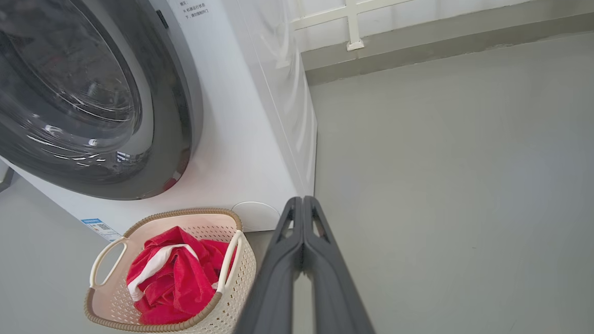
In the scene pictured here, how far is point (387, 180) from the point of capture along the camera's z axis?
26.19 inches

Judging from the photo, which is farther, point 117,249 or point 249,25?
point 117,249

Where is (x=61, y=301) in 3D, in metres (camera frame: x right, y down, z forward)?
(-0.660, 0.374, 0.646)

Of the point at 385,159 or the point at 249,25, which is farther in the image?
the point at 385,159

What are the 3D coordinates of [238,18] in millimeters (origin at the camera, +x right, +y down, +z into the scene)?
(-76, -192, 336)

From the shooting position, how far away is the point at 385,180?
667mm

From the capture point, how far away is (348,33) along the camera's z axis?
120.8cm

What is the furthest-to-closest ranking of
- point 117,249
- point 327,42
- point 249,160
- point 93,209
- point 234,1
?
point 327,42 > point 117,249 > point 93,209 > point 249,160 > point 234,1

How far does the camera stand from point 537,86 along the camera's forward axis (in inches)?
31.20

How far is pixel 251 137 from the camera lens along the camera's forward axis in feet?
1.373

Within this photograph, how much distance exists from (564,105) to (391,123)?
0.474 m

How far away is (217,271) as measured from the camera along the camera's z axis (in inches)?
19.67

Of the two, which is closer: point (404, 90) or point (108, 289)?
point (108, 289)

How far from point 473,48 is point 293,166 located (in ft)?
3.398

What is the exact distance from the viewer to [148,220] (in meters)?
0.570

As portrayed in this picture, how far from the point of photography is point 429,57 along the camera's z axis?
1.094m

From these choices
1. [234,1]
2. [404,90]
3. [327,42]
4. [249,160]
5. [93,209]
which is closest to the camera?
[234,1]

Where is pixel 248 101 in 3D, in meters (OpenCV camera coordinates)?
(-0.072, -0.095, 0.377)

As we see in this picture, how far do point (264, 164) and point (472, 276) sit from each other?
0.424 m

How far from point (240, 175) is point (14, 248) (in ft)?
3.727

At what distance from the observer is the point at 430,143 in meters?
0.726

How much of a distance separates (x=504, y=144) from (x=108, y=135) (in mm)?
914

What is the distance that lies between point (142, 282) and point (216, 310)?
0.610 feet
